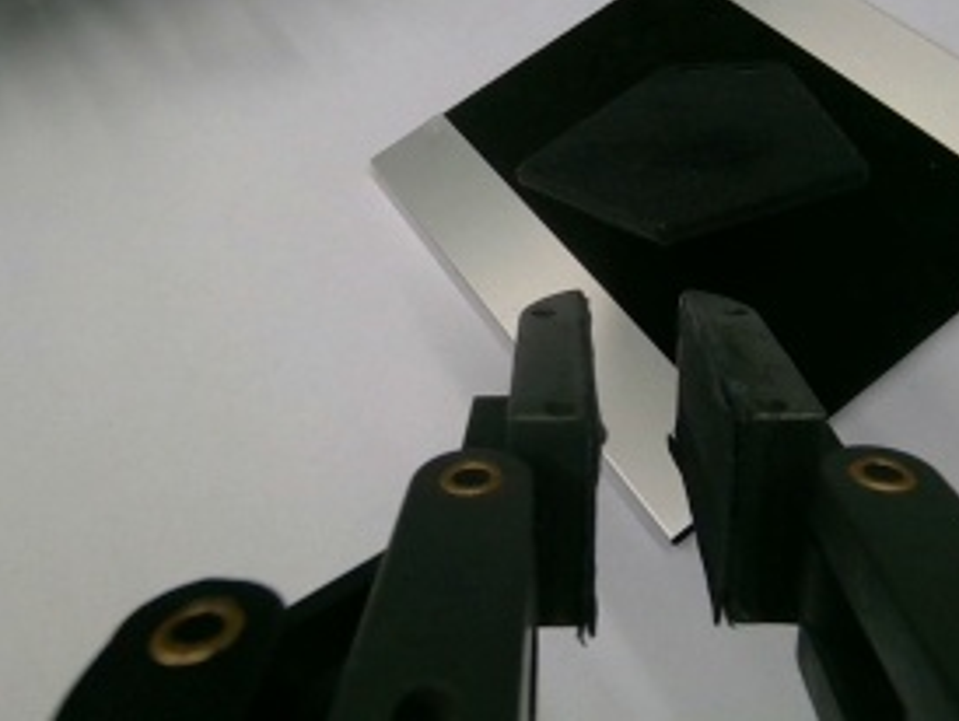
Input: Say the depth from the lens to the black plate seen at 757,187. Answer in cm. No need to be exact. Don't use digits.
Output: twenty-two centimetres
